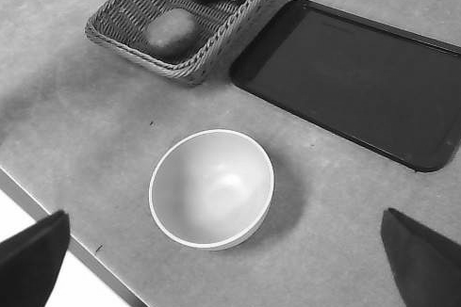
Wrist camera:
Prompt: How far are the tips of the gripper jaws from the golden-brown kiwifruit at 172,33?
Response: 43.6cm

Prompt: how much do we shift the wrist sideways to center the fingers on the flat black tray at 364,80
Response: right 15.8cm

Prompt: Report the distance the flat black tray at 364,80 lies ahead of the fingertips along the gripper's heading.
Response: 36.4cm

